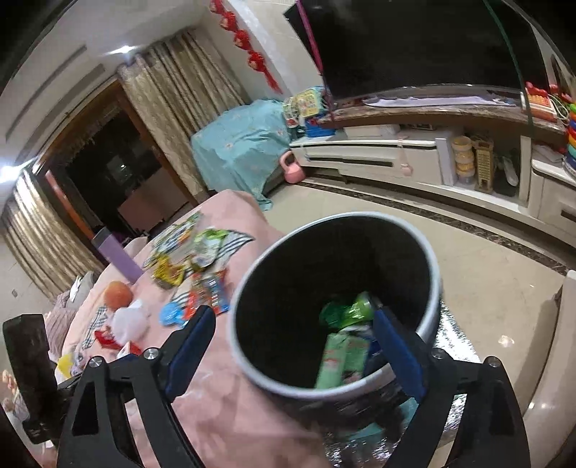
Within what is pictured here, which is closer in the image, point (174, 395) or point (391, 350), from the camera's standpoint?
point (174, 395)

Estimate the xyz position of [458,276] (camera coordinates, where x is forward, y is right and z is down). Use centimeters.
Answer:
(59.2, 56.4, 10.0)

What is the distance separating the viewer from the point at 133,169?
286.3cm

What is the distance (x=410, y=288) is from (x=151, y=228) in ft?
13.70

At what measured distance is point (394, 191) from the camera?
1.08 m

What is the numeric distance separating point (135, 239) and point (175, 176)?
891 mm

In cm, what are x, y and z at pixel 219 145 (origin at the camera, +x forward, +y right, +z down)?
(170.6, -63.6, -88.4)

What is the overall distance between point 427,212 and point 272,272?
88.8 centimetres

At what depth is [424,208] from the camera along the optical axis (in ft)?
2.91

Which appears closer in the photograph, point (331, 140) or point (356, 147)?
point (356, 147)

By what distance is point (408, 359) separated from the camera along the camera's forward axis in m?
0.07

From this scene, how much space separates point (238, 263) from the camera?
0.34m

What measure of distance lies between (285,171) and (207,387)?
5.604 ft

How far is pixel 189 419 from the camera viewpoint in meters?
0.17

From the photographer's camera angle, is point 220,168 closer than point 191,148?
Yes

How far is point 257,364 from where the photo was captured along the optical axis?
0.18m

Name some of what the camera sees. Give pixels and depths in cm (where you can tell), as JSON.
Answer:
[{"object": "bin", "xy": [437, 288], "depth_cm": 13.2}, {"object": "crushed green can", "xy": [346, 311], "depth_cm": 28.8}, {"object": "TV cabinet", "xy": [378, 151], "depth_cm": 94.2}, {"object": "green milk carton", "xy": [338, 360]}]

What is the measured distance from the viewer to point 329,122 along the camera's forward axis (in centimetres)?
108.7
